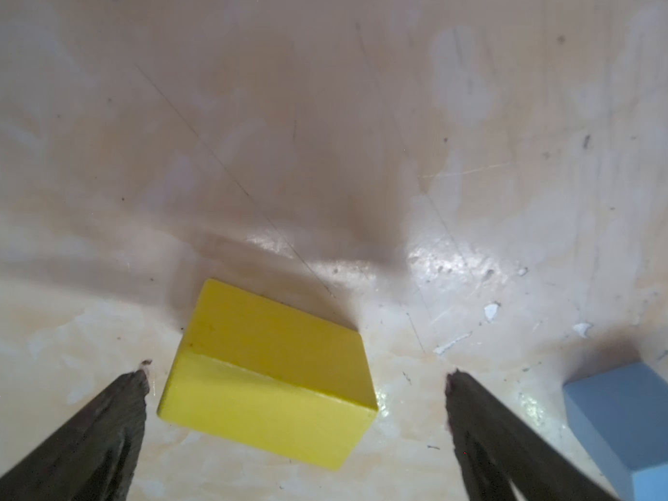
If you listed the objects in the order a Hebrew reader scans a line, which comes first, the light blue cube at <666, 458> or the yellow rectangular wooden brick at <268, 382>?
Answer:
The light blue cube
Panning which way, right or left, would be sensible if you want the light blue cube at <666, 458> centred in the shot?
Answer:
Right
